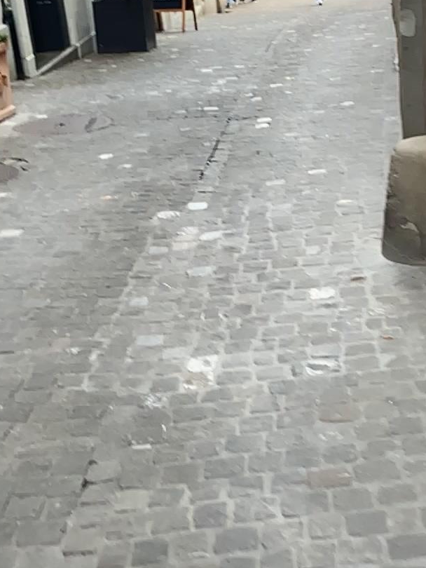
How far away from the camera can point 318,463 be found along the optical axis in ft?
9.73

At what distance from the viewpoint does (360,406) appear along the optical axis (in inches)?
127

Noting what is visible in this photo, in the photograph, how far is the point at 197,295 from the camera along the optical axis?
4229 mm

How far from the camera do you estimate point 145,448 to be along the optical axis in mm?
3171

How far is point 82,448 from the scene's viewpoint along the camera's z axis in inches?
126

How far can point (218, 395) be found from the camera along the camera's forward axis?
3424 millimetres

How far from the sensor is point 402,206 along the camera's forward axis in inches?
173
